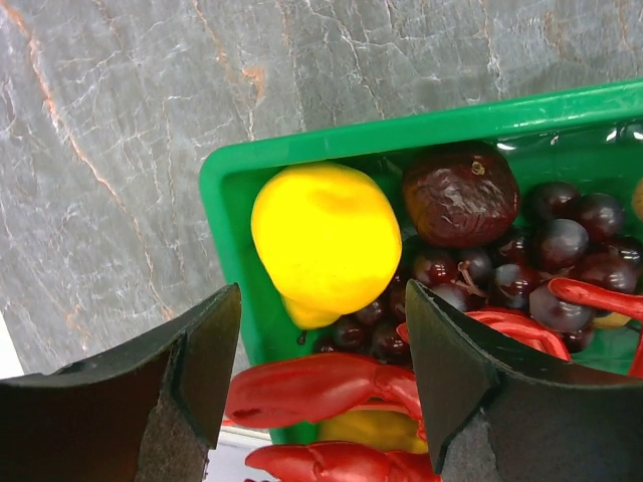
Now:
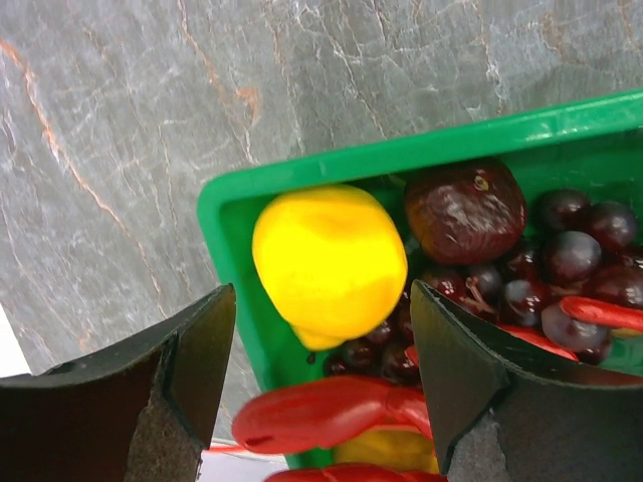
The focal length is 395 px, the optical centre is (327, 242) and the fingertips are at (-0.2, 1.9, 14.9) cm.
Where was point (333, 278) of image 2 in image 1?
[330, 253]
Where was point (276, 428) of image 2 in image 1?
[265, 401]
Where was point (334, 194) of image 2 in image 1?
[334, 172]
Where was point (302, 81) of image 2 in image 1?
[309, 64]
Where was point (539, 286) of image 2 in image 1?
[528, 271]
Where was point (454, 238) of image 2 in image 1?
[449, 219]
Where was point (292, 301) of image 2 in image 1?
[288, 275]
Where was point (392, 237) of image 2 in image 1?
[388, 217]
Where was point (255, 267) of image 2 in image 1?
[253, 241]
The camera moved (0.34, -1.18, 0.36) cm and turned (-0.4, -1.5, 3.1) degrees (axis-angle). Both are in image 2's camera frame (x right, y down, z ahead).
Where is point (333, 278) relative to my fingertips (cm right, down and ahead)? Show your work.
In image 1: (330, 253)
Lens distortion: small
Corrected for the turn = (330, 253) rotated by (0.4, 1.5, -3.1) degrees = (341, 250)
Disparity in y = 250 - 278 = -28 px
Pixels from centre = 250 - 242 = 8 px
Depth = (focal length · move down - pixels from centre · move ahead) / disparity = (395 · (-1.18) - 8 · 0.36) / (-28) = (-466.1 - 2.88) / (-28) = -468.98 / (-28) = 16.7 cm
Right of the camera = (x - centre x) · depth / focal length = (333 - 327) · 16.7 / 395 = 0.3 cm
Down from the camera = (y - centre y) · depth / focal length = (278 - 242) · 16.7 / 395 = 1.5 cm
Offset = (right, down, depth) - fingertips = (0.3, 1.5, 16.7) - (-0.2, 1.9, 14.9) = (0.5, -0.4, 1.8) cm
If I closed now, would that point be between the fingertips? maybe
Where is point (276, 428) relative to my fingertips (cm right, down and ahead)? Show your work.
In image 1: (265, 401)
Lens distortion: small
Corrected for the turn = (265, 401) rotated by (0.4, 1.5, -3.1) degrees = (284, 400)
Disparity in y = 400 - 428 = -28 px
Pixels from centre = 400 - 242 = 158 px
Depth = (focal length · move down - pixels from centre · move ahead) / disparity = (395 · (-1.18) - 158 · 0.36) / (-28) = (-466.1 - 56.88) / (-28) = -522.98 / (-28) = 18.7 cm
Right of the camera = (x - centre x) · depth / focal length = (276 - 327) · 18.7 / 395 = -2.4 cm
Down from the camera = (y - centre y) · depth / focal length = (428 - 242) · 18.7 / 395 = 8.8 cm
Offset = (right, down, depth) - fingertips = (-2.4, 8.8, 18.7) - (-0.2, 1.9, 14.9) = (-2.2, 6.9, 3.8) cm
If I closed now, would that point be between the fingertips? no
